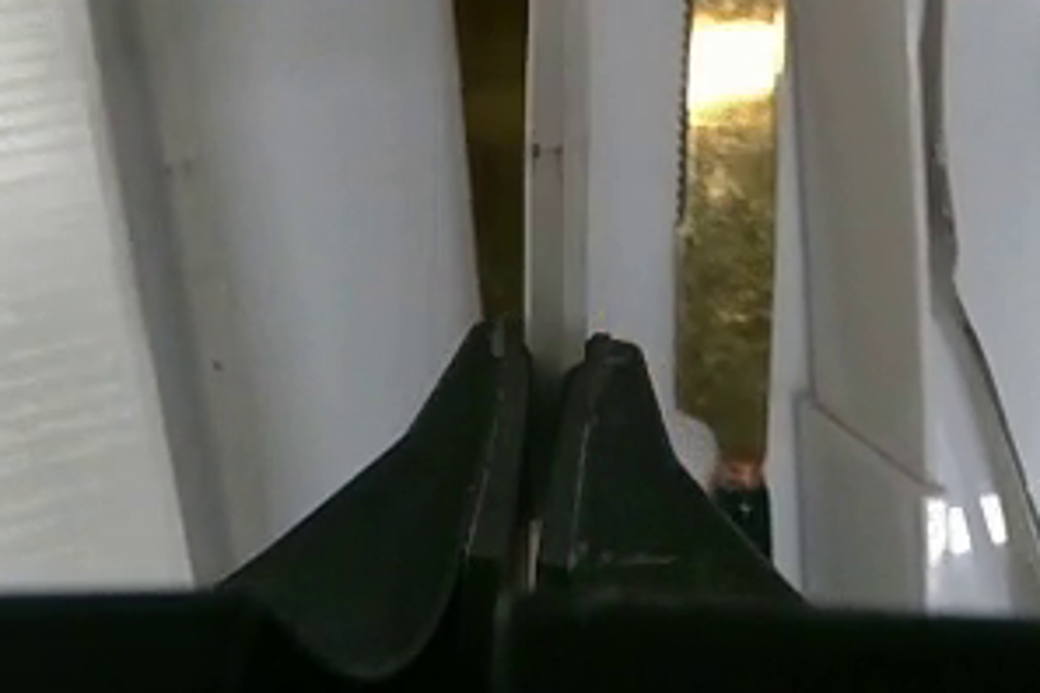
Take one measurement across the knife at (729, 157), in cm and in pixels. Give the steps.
True size ≈ 1.5 cm
Opposite edges: (686, 156), (777, 159)
Apparent size = √((777 − 686)² + (159 − 156)²) = 91 px
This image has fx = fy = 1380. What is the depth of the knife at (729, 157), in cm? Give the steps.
Depth = focal length × true size / apparent size = 1380 × 1.5 / 91 = 22.7 cm
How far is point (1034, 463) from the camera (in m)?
0.248
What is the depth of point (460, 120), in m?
0.206
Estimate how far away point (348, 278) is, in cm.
20.6
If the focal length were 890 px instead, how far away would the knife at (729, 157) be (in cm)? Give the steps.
Depth = focal length × true size / apparent size = 890 × 1.5 / 91 = 14.7 cm
